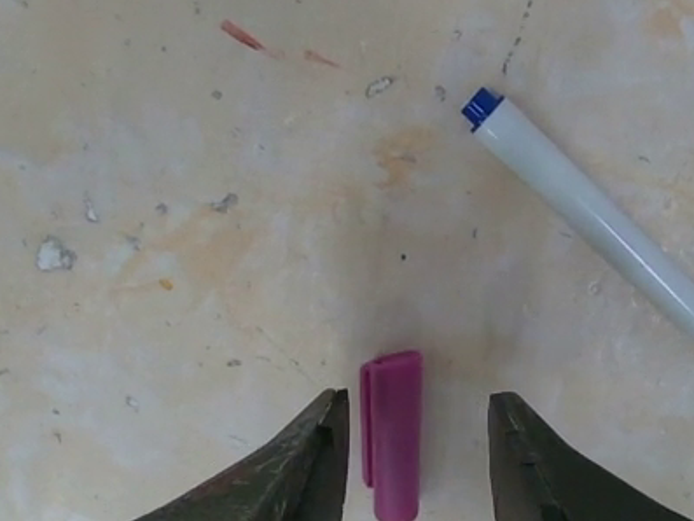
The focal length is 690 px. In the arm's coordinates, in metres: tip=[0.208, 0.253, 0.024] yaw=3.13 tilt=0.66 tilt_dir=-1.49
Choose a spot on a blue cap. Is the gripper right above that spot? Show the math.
Blue cap: at (476, 111)
Spot straight below the gripper: (424, 397)
Gap right in the image: about 0.010 m
Gap up in the image: about 0.063 m
Image right, in the arm's axes = (cos(yaw), sin(yaw)) = (cos(3.13), sin(3.13)) = (-1.000, 0.012)
Image up, in the arm's axes = (-sin(yaw), cos(yaw)) = (-0.012, -1.000)
Move = gap right * image right + gap up * image up = 0.010 * (-1.000, 0.012) + 0.063 * (-0.012, -1.000) = (-0.011, -0.063) m
Target = tip + move = (0.208, 0.253) + (-0.011, -0.063) = (0.197, 0.190) m
Distance to move = sqrt((-0.011)^2 + (-0.063)^2) = 0.064 m
Lined up (within 0.02 m)? 0.064 >= 0.02, so no
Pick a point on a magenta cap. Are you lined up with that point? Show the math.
Magenta cap: at (390, 376)
Spot straight below the gripper: (424, 397)
Gap right in the image: about -0.007 m
Gap up in the image: about 0.006 m
Image right, in the arm's axes = (cos(yaw), sin(yaw)) = (cos(3.13), sin(3.13)) = (-1.000, 0.012)
Image up, in the arm's axes = (-sin(yaw), cos(yaw)) = (-0.012, -1.000)
Move = gap right * image right + gap up * image up = -0.007 * (-1.000, 0.012) + 0.006 * (-0.012, -1.000) = (0.007, -0.006) m
Target = tip + move = (0.208, 0.253) + (0.007, -0.006) = (0.215, 0.247) m
Distance to move = sqrt(0.007^2 + (-0.006)^2) = 0.009 m
Lined up (within 0.02 m)? 0.009 < 0.02, so yes
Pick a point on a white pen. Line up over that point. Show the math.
White pen: at (518, 144)
Spot straight below the gripper: (424, 397)
Gap right in the image: about 0.019 m
Gap up in the image: about 0.056 m
Image right, in the arm's axes = (cos(yaw), sin(yaw)) = (cos(3.13), sin(3.13)) = (-1.000, 0.012)
Image up, in the arm's axes = (-sin(yaw), cos(yaw)) = (-0.012, -1.000)
Move = gap right * image right + gap up * image up = 0.019 * (-1.000, 0.012) + 0.056 * (-0.012, -1.000) = (-0.020, -0.056) m
Target = tip + move = (0.208, 0.253) + (-0.020, -0.056) = (0.188, 0.197) m
Distance to move = sqrt((-0.020)^2 + (-0.056)^2) = 0.059 m
Lined up to begin with (within 0.02 m)? 0.059 >= 0.02, so no
